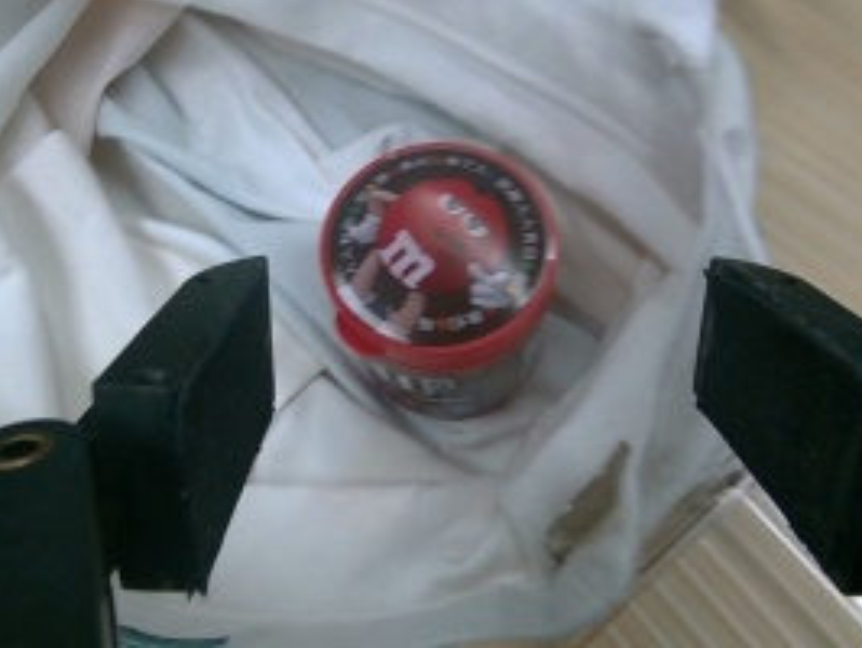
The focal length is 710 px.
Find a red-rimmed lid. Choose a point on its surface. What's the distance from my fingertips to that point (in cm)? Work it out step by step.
Where the fingertips would meet: pixel (479, 299), depth ≈ 11.2 cm
Red-rimmed lid: pixel (442, 234), depth ≈ 18.6 cm
Ahead = object depth - fingertip depth = 18.6 - 11.2 = 7.4 cm
Right of the fingertips ≈ -0.4 cm
Down from the fingertips ≈ -1.3 cm
Distance = √(ahead² + right² + down²) = √(7.4² + (-0.4)² + (-1.3)²) = 7.5 cm
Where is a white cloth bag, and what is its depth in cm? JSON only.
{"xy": [82, 72], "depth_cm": 27.9}
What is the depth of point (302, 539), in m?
0.209
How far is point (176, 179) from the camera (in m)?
0.265
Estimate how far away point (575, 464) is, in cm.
15.7
